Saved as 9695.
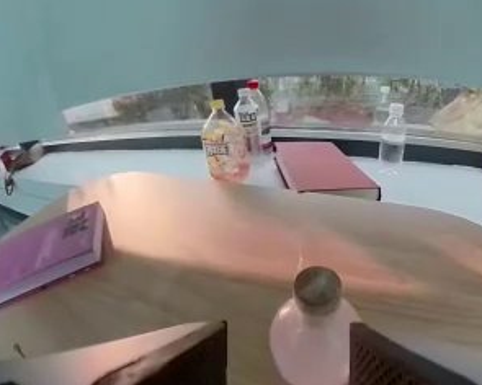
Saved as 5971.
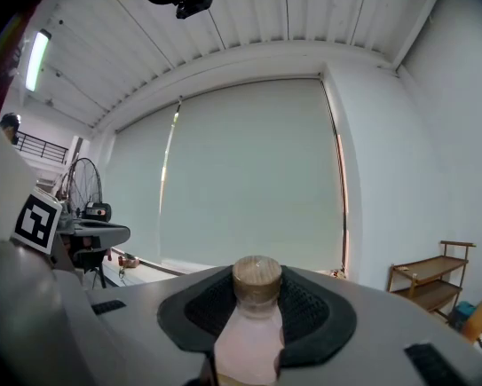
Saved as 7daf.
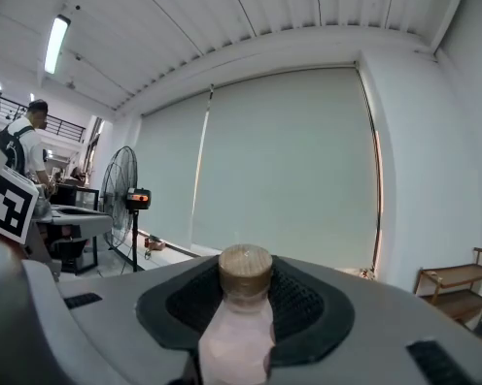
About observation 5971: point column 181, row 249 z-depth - 121.7 centimetres
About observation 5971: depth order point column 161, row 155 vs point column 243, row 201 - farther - point column 161, row 155
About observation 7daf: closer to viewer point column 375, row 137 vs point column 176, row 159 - point column 375, row 137
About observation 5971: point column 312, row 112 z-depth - 107.5 centimetres
